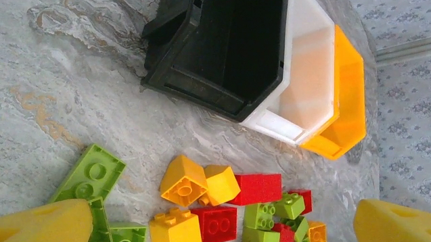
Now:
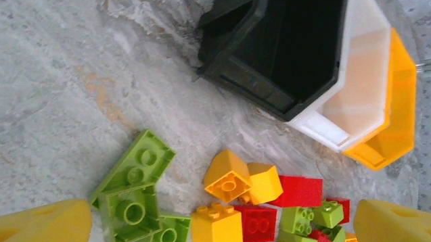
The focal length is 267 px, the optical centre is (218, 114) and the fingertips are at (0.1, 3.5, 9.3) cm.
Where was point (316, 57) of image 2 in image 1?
[262, 59]
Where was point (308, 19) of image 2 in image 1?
[253, 21]
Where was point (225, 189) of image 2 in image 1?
[182, 194]
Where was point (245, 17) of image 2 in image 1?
[181, 27]
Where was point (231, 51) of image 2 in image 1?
[171, 60]
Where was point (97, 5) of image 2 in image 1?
[30, 22]
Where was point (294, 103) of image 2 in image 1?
[244, 104]
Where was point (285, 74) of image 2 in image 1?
[235, 77]
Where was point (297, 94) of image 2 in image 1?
[246, 95]
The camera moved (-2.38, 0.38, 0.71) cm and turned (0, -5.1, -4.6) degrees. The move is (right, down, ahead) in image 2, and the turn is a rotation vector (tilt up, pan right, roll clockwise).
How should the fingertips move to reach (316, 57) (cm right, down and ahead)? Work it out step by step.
In image 1: (262, 59)
Lens distortion: small
With the camera's turn undone = (262, 59) rotated by (0, 5.1, 4.6) degrees = (291, 63)
Parallax in x = 291 − 316 = -25 px
Pixels from centre = 291 − 218 = 73 px
Depth = (focal length × move right − pixels from centre × move ahead) ÷ parallax = (267 × (-2.38) − 73 × 0.71) ÷ (-25) = (-635.46 − 51.83) ÷ (-25) = -687.29 ÷ (-25) = 27.5 cm
Right of the camera = (x − centre x) × depth ÷ focal length = (316 − 218) × 27.5 ÷ 267 = 10.1 cm
Down from the camera = (y − centre y) × depth ÷ focal length = (57 − 114) × 27.5 ÷ 267 = -5.9 cm
From the fingertips = (right, down, depth) − fingertips = (10.1, -5.9, 27.5) − (0.1, 3.5, 9.3) = (10.0, -9.4, 18.2) cm
Between the fingers? no
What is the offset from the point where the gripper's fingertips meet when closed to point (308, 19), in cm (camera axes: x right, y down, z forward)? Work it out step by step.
In image 1: (253, 21)
Lens distortion: small
With the camera's turn undone = (253, 21) rotated by (0, 5.1, 4.6) degrees = (285, 24)
Parallax in x = 285 − 308 = -23 px
Pixels from centre = 285 − 218 = 67 px
Depth = (focal length × move right − pixels from centre × move ahead) ÷ parallax = (267 × (-2.38) − 67 × 0.71) ÷ (-23) = (-635.46 − 47.57) ÷ (-23) = -683.03 ÷ (-23) = 29.7 cm
Right of the camera ≈ 10.1 cm
Down from the camera ≈ -10.7 cm
From the fingertips = (right, down, depth) − fingertips = (10.1, -10.7, 29.7) − (0.1, 3.5, 9.3) = (10.0, -14.2, 20.4) cm
Between the fingers? no
